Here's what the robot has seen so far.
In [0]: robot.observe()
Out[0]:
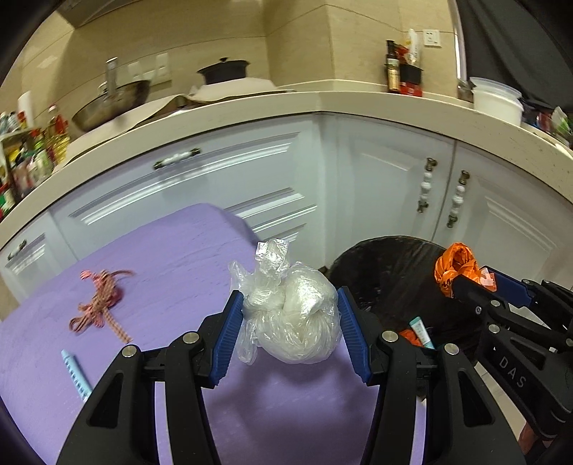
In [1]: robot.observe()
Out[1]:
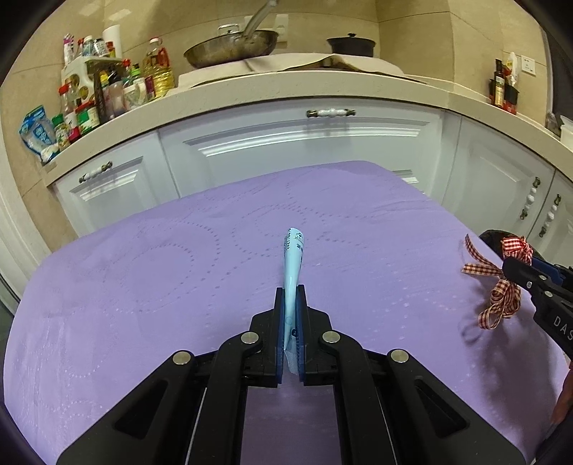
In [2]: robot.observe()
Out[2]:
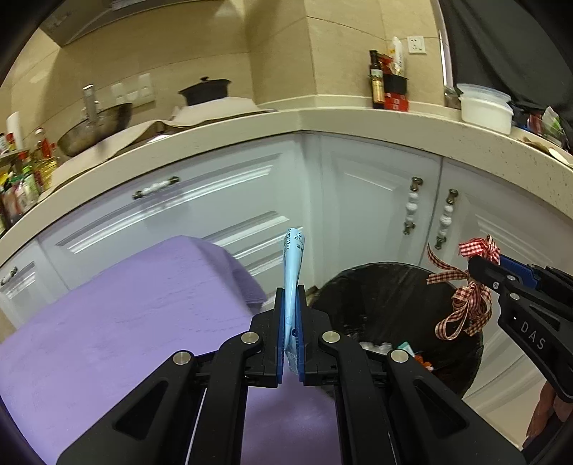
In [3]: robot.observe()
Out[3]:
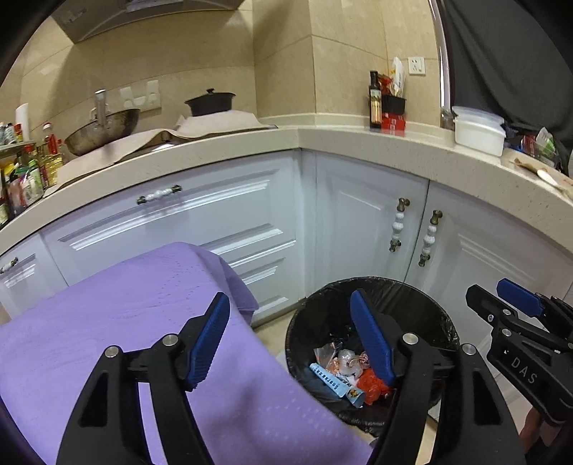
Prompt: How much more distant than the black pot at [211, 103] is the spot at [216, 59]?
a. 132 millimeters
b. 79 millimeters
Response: a.

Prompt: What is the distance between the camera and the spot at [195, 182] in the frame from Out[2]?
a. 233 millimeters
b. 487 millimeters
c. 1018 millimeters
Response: b.

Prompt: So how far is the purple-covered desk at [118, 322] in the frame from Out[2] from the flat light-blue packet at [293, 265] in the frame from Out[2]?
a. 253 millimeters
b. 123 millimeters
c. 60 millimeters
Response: a.

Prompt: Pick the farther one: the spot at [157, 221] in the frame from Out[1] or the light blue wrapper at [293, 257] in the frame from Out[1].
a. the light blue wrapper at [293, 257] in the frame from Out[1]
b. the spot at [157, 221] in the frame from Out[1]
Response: b.

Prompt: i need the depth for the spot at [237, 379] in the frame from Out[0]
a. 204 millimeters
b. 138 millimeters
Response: b.

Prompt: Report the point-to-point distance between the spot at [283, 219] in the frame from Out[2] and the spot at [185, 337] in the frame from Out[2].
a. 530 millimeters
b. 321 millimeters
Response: a.

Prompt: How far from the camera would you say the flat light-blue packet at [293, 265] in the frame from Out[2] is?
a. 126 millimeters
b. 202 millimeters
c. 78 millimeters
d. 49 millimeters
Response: a.

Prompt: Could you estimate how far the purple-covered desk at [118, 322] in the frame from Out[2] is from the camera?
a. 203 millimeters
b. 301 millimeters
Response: a.

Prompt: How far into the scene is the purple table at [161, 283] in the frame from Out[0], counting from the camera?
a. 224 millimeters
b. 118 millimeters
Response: a.

